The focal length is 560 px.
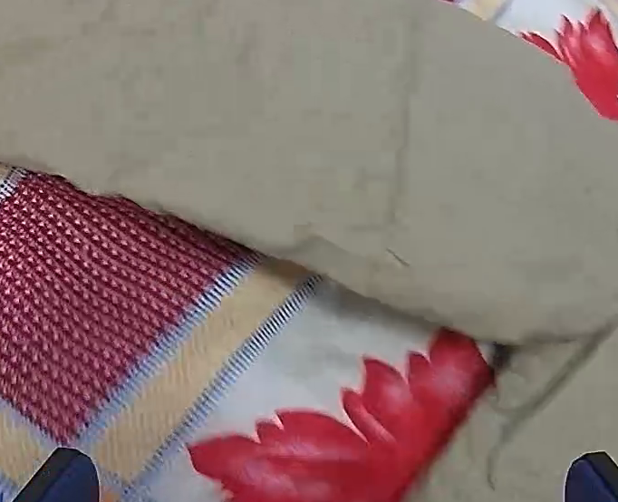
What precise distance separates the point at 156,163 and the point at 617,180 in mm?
228

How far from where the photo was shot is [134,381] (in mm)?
189

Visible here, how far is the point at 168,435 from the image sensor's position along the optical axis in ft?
0.61

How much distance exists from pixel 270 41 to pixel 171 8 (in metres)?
0.04

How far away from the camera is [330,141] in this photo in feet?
0.70

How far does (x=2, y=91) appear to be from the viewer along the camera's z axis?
0.630 ft

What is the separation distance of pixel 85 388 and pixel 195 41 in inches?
5.54

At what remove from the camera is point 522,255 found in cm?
22.6

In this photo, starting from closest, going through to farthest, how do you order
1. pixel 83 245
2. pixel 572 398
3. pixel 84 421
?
pixel 84 421, pixel 83 245, pixel 572 398

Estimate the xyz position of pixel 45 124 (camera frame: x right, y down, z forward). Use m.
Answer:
(-0.100, -0.049, 0.194)

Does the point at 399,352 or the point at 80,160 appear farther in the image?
the point at 399,352

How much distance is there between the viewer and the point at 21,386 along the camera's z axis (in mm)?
174

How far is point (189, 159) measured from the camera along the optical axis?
19.9cm

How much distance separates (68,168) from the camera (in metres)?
0.19

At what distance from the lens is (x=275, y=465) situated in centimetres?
19.6

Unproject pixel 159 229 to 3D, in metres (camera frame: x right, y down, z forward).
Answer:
(-0.058, -0.009, 0.213)

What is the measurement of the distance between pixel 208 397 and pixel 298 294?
5.5 centimetres

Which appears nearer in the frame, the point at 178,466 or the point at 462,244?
the point at 178,466

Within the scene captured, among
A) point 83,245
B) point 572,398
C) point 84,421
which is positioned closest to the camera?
point 84,421

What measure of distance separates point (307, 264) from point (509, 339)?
0.09 metres

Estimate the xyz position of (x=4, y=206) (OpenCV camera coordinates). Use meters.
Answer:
(-0.117, -0.019, 0.194)

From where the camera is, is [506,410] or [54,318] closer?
[54,318]

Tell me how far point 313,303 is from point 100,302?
83mm
